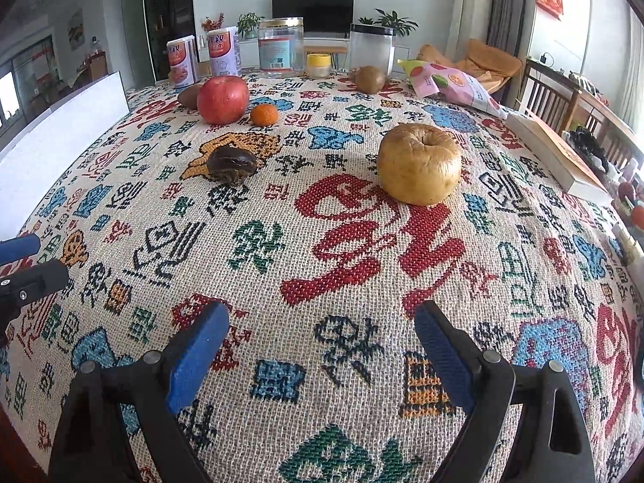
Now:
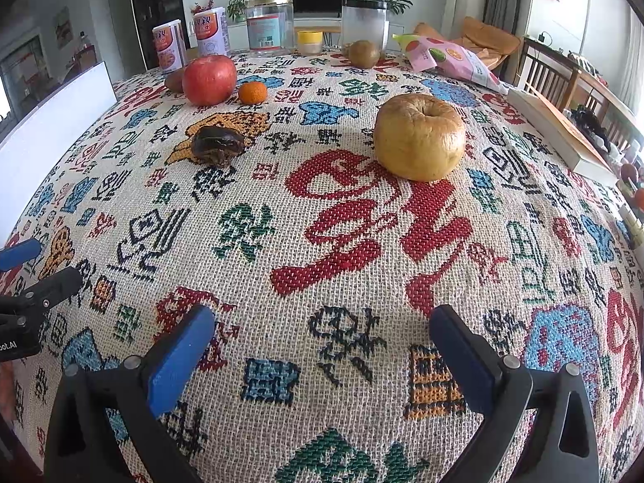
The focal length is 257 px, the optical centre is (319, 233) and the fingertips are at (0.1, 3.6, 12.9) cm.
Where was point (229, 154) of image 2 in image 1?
[243, 174]
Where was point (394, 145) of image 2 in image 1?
[395, 171]
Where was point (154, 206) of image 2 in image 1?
[170, 218]
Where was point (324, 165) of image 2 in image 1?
[330, 189]
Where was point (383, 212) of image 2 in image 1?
[384, 233]
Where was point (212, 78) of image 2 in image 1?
[226, 98]
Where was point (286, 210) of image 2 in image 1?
[295, 228]
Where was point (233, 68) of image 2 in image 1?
[246, 89]
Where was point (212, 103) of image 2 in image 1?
[225, 122]
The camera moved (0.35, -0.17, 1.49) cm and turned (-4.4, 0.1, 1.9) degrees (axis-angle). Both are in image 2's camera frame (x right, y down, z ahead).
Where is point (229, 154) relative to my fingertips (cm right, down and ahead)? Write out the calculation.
Match in image 1: (243, 174)
Lens distortion: too large to triangulate
Depth ≈ 17.2 cm
Right of the camera ≈ -6.5 cm
Down from the camera ≈ -5.7 cm
From the fingertips = (right, down, depth) − fingertips = (-6.5, -5.7, 17.2) − (0.1, 3.6, 12.9) = (-6.6, -9.3, 4.3) cm
Would the fingertips close on that exact spot? no
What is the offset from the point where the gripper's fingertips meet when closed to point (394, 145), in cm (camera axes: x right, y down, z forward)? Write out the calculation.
Match in image 1: (395, 171)
Lens distortion: small
Corrected for the turn = (395, 171) rotated by (4.4, -0.1, -1.9) degrees = (394, 147)
Shift in y = 147 − 145 = 2 px, too small to triangulate
Depth ≈ 14.3 cm
Right of the camera ≈ 4.5 cm
Down from the camera ≈ -5.3 cm
From the fingertips = (right, down, depth) − fingertips = (4.5, -5.3, 14.3) − (0.1, 3.6, 12.9) = (4.4, -8.9, 1.4) cm
Would the fingertips close on that exact spot? no
